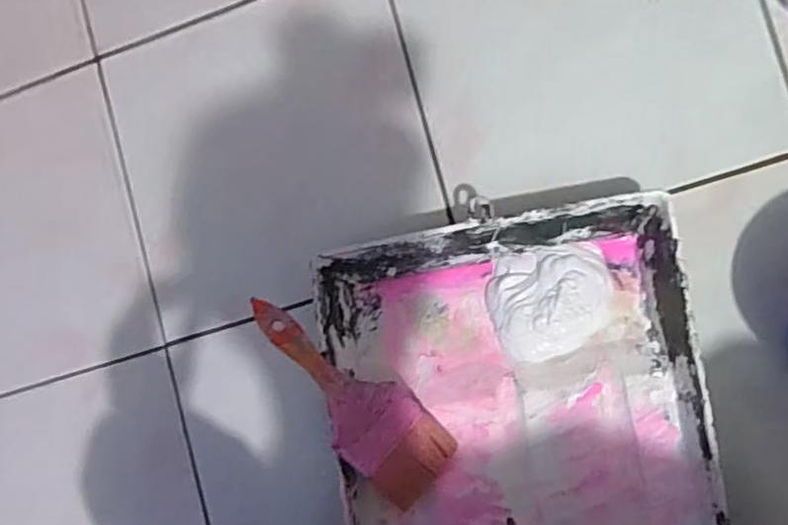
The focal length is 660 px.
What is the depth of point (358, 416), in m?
0.531
